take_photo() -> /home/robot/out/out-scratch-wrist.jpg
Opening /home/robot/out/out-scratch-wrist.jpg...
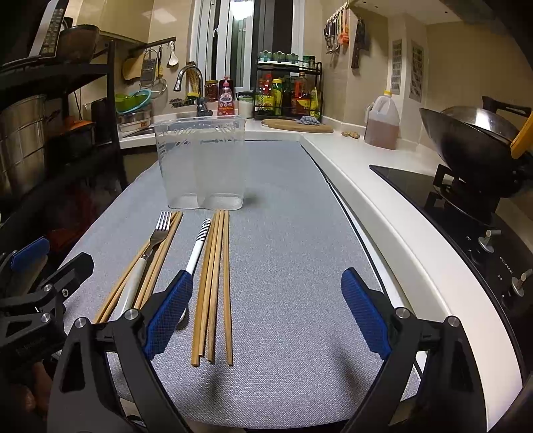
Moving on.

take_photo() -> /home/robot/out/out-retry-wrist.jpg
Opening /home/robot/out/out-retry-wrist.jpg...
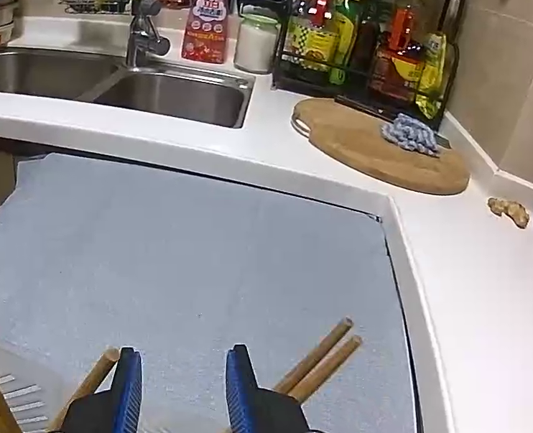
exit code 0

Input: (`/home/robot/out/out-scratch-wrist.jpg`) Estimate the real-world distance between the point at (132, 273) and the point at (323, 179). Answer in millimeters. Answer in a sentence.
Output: The distance of the point at (132, 273) from the point at (323, 179) is about 423 mm.
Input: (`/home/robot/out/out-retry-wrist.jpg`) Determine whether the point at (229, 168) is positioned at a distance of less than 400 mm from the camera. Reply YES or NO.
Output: NO.
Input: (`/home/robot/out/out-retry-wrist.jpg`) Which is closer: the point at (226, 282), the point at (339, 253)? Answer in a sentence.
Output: Out of the point at (226, 282) and the point at (339, 253), closest to the camera is the point at (226, 282).
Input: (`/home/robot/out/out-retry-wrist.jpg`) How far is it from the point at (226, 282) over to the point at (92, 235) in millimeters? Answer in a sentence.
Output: The direct distance between the point at (226, 282) and the point at (92, 235) works out to 164 mm.
